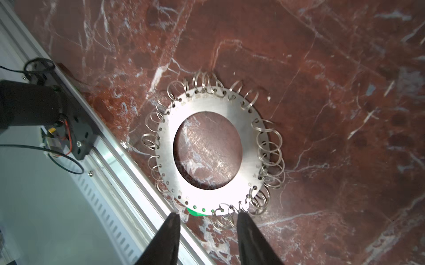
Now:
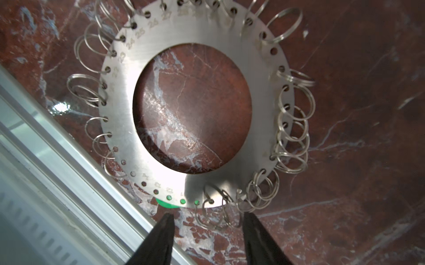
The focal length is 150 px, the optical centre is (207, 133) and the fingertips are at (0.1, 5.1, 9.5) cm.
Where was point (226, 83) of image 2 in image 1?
[225, 131]
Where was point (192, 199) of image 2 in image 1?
[209, 209]
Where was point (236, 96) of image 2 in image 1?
[231, 138]
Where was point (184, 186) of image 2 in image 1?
[204, 198]
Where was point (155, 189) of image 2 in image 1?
[186, 200]
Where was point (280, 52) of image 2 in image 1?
[254, 110]
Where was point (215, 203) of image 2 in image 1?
[224, 212]
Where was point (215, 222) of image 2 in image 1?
[227, 228]
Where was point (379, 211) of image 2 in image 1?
[361, 222]
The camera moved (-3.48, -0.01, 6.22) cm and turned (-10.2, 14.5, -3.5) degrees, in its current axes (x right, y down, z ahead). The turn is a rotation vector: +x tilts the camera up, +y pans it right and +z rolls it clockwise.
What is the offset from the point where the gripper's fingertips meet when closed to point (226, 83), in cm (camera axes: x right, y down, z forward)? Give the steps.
Same point in image 1: (225, 131)
Lens distortion: small
With the camera's turn undone = (225, 131) rotated by (10.2, -14.5, 3.5) degrees = (188, 104)
Parallax in x = 188 - 226 = -38 px
Pixels from centre = 188 - 207 = -19 px
Depth = (focal length * move right - pixels from centre * move ahead) / parallax = (150 * (-3.48) - (-19) * 6.22) / (-38) = (-522 - (-118.18)) / (-38) = -403.82 / (-38) = 10.6 cm
Right of the camera: about 1.4 cm
Down from the camera: about -3.3 cm
Offset = (right, down, depth) - fingertips = (1.4, -3.3, 10.6) - (0.1, 5.1, 9.5) = (1.3, -8.4, 1.1) cm
Between the fingers? no
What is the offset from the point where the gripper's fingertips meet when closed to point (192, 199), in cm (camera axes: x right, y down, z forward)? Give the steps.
Same point in image 1: (209, 209)
Lens distortion: small
With the camera's turn undone = (209, 209) rotated by (10.2, -14.5, 3.5) degrees = (168, 178)
Parallax in x = 168 - 192 = -24 px
Pixels from centre = 168 - 207 = -39 px
Depth = (focal length * move right - pixels from centre * move ahead) / parallax = (150 * (-3.48) - (-39) * 6.22) / (-24) = (-522 - (-242.58)) / (-24) = -279.42 / (-24) = 11.6 cm
Right of the camera: about -1.2 cm
Down from the camera: about 4.8 cm
Offset = (right, down, depth) - fingertips = (-1.2, 4.8, 11.6) - (0.1, 5.1, 9.5) = (-1.3, -0.3, 2.1) cm
Between the fingers? no
